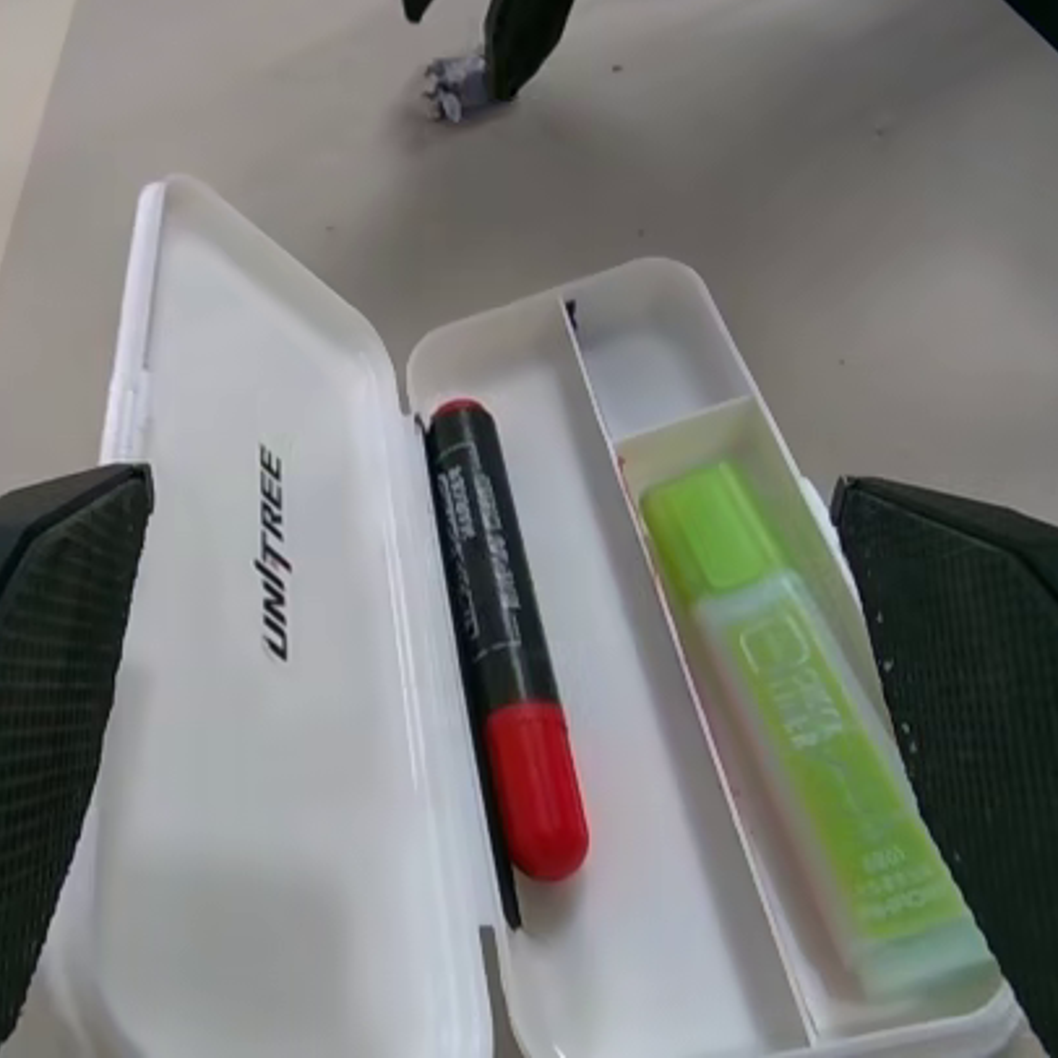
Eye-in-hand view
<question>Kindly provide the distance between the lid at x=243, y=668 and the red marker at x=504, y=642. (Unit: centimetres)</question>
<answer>7.0</answer>
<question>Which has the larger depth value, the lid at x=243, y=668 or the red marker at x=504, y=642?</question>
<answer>red marker</answer>
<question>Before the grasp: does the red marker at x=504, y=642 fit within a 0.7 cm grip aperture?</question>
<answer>no</answer>
